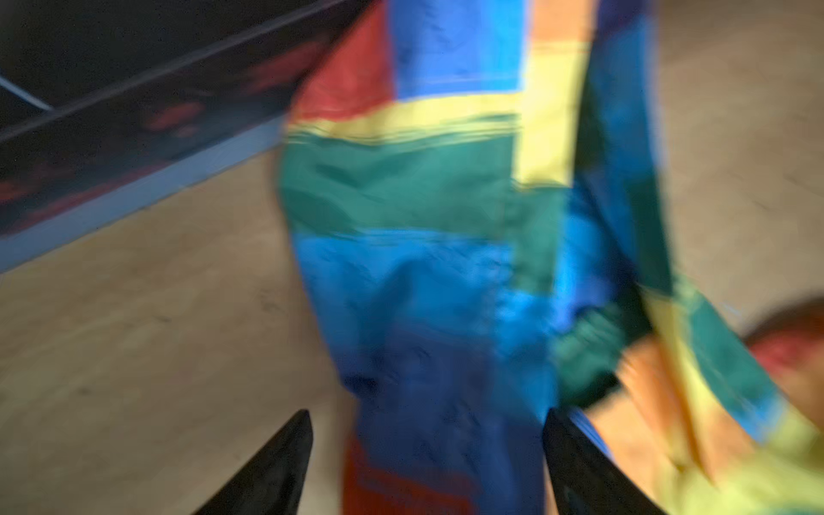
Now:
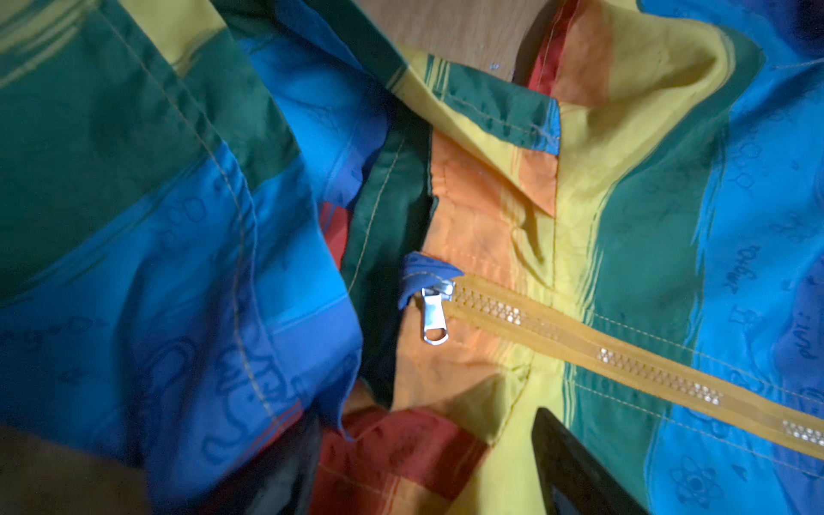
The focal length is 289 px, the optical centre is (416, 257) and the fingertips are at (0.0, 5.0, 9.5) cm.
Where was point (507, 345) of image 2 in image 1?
out of view
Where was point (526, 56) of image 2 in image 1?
[767, 322]
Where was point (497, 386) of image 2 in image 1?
out of view
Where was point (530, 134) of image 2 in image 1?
[735, 400]
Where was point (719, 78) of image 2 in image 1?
out of view
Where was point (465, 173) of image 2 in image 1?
[656, 385]
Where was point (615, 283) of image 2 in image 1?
out of view
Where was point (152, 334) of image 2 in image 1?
[411, 331]
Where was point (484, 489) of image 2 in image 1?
out of view
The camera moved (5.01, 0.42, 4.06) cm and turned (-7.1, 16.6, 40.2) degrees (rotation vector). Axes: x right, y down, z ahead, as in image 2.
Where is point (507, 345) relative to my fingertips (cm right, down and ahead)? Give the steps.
Match in image 1: out of view, so can't triangulate
Estimated depth ≈ 10.8 cm
Right of the camera ≈ 3.4 cm
Down from the camera ≈ 3.1 cm
Offset = (right, down, depth) - fingertips = (3.4, 3.1, 10.8) - (0.0, 5.0, 9.5) = (3.4, -1.9, 1.3) cm
Between the fingers? no
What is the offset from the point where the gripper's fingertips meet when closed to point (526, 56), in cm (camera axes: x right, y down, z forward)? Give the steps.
Match in image 1: (767, 322)
Lens distortion: small, but non-square pixels can throw off triangulation
Estimated depth ≈ 16.2 cm
Right of the camera ≈ 6.2 cm
Down from the camera ≈ -10.6 cm
Offset = (right, down, depth) - fingertips = (6.2, -10.6, 16.2) - (0.0, 5.0, 9.5) = (6.2, -15.6, 6.7) cm
Between the fingers? no
